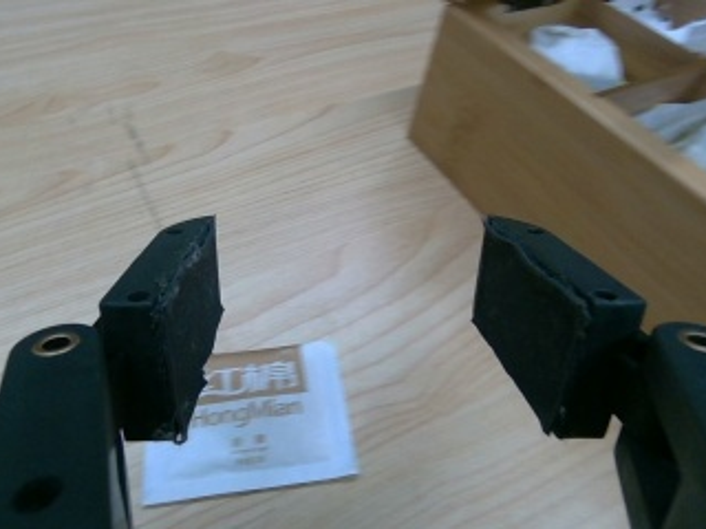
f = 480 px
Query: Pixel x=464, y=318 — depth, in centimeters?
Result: 20.3 cm.
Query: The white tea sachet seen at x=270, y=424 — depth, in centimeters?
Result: 16.5 cm.
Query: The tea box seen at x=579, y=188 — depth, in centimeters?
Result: 19.0 cm.
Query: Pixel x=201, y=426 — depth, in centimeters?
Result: 16.1 cm.
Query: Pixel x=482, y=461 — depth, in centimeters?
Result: 16.9 cm.
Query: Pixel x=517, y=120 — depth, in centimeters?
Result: 20.4 cm.
